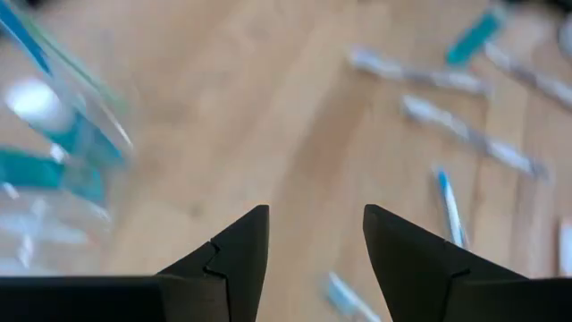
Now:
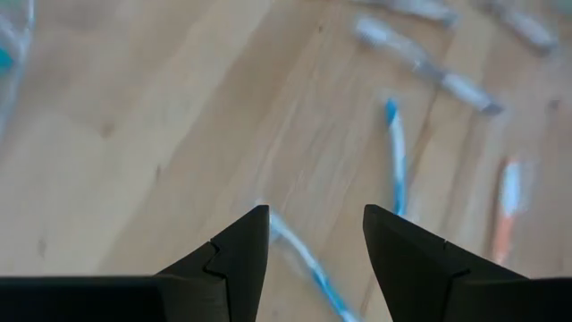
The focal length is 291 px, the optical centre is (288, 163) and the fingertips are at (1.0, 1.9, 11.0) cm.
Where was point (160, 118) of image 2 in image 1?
[239, 198]
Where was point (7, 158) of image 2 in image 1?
[120, 243]
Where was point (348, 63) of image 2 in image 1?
[397, 138]
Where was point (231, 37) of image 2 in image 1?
[294, 122]
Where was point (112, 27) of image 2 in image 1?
[197, 119]
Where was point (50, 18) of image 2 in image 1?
[150, 117]
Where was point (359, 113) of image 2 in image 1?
[413, 185]
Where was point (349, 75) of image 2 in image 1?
[399, 150]
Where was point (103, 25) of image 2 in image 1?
[190, 118]
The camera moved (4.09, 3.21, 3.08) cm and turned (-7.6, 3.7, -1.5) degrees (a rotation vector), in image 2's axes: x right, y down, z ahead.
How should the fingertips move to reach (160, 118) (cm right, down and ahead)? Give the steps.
Match in image 1: (239, 198)
Lens distortion: small
Without the rotation = (239, 198) rotated by (7.6, -3.7, 1.5) degrees = (219, 158)
Disparity in x = 219 − 160 = 59 px
Pixels from centre = 219 − 288 = -69 px
Depth = (focal length × move right − pixels from centre × move ahead) ÷ disparity = (291 × 4.09 − (-69) × 3.08) ÷ 59 = (1190.19 − (-212.52)) ÷ 59 = 1402.71 ÷ 59 = 23.8 cm
Right of the camera = (x − centre x) × depth ÷ focal length = (160 − 288) × 23.8 ÷ 291 = -10.5 cm
Down from the camera = (y − centre y) × depth ÷ focal length = (118 − 163) × 23.8 ÷ 291 = -3.7 cm
From the fingertips = (right, down, depth) − fingertips = (-10.5, -3.7, 23.8) − (1.0, 1.9, 11.0) = (-11.5, -5.6, 12.8) cm
Between the fingers? no
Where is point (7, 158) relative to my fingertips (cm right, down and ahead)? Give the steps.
Match in image 1: (120, 243)
Lens distortion: small
Without the rotation = (120, 243) rotated by (7.6, -3.7, 1.5) degrees = (97, 200)
Disparity in x = 97 − 7 = 90 px
Pixels from centre = 97 − 288 = -191 px
Depth = (focal length × move right − pixels from centre × move ahead) ÷ disparity = (291 × 4.09 − (-191) × 3.08) ÷ 90 = (1190.19 − (-588.28)) ÷ 90 = 1778.47 ÷ 90 = 19.8 cm
Right of the camera ≈ -19.4 cm
Down from the camera ≈ -0.4 cm
From the fingertips = (right, down, depth) − fingertips = (-19.4, -0.4, 19.8) − (1.0, 1.9, 11.0) = (-20.4, -2.3, 8.8) cm
Between the fingers? no
